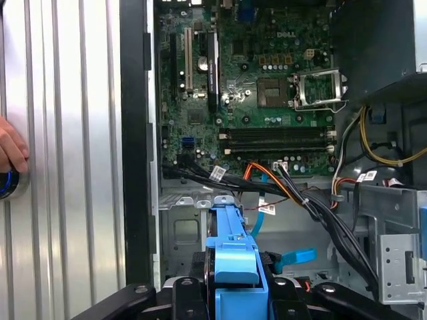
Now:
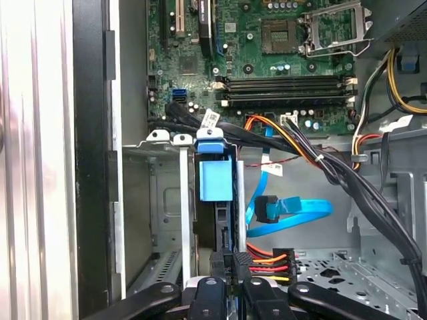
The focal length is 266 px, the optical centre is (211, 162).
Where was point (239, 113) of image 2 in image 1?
[239, 158]
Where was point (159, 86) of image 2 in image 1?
[170, 133]
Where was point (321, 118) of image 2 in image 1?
[306, 162]
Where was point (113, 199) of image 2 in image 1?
[152, 251]
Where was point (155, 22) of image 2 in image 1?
[167, 78]
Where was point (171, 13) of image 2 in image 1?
[181, 72]
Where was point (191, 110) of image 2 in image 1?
[199, 156]
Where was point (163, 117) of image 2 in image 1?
[175, 162]
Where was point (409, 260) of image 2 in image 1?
[372, 287]
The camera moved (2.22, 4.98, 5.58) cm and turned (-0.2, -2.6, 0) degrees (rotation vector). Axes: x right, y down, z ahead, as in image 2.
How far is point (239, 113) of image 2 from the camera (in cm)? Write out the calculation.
In image 1: (239, 158)
Lens distortion: small
With the camera's turn undone = (239, 158) rotated by (0.2, 2.6, 0) degrees = (251, 157)
Disparity in y = 157 - 113 = 44 px
Pixels from centre = 157 - 162 = -5 px
Depth = (focal length * move down - pixels from centre * move ahead) / disparity = (266 * 4.98 - (-5) * 5.58) / 44 = (1324.68 - (-27.9)) / 44 = 1352.58 / 44 = 30.7 cm
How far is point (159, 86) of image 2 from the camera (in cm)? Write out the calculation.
In image 1: (170, 133)
Lens distortion: small
With the camera's turn undone = (170, 133) rotated by (0.2, 2.6, 0) degrees = (182, 132)
Disparity in y = 132 - 86 = 46 px
Pixels from centre = 132 - 162 = -30 px
Depth = (focal length * move down - pixels from centre * move ahead) / disparity = (266 * 4.98 - (-30) * 5.58) / 46 = (1324.68 - (-167.4)) / 46 = 1492.08 / 46 = 32.4 cm
